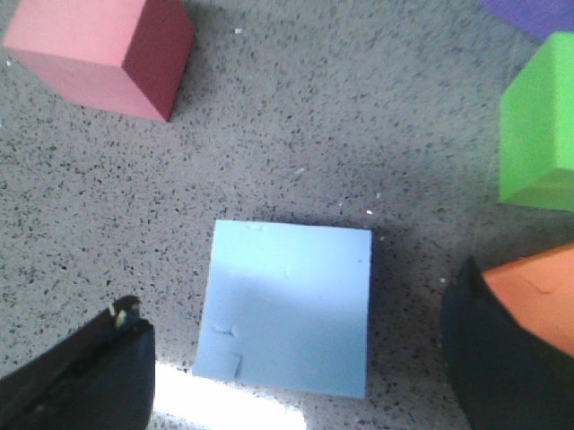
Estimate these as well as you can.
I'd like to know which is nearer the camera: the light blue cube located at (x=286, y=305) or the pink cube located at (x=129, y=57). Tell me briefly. Closer: the light blue cube
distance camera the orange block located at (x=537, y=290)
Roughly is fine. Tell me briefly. Close to 6in.
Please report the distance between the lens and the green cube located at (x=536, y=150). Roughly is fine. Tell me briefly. I'd estimate 7in.
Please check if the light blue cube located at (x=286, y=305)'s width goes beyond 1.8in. yes
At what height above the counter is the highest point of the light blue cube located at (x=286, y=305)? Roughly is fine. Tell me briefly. It reaches 2in.
